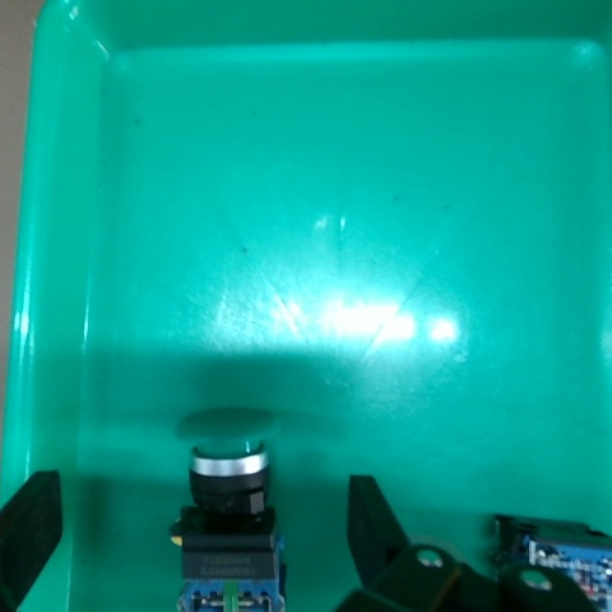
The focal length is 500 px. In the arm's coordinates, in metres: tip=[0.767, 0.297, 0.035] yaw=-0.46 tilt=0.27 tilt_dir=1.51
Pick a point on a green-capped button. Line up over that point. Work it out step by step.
Green-capped button: pixel (228, 504)
Where the gripper would land: (211, 485)
Offset right in the picture: about 0.005 m
Offset up in the picture: about -0.006 m
Picture right, in the arm's axes = (cos(yaw), sin(yaw)) = (cos(-0.46), sin(-0.46)) = (0.896, -0.444)
Picture up, in the arm's axes = (-sin(yaw), cos(yaw)) = (0.444, 0.896)
Move = offset right * picture right + offset up * picture up = 0.005 * (0.896, -0.444) + (-0.006) * (0.444, 0.896) = (0.002, -0.008) m
Goal = tip + move = (0.767, 0.297) + (0.002, -0.008) = (0.769, 0.289) m
Length of the move = sqrt(0.002^2 + (-0.008)^2) = 0.008 m
Lined up before moving (within 0.02 m)? 0.008 < 0.02, so yes
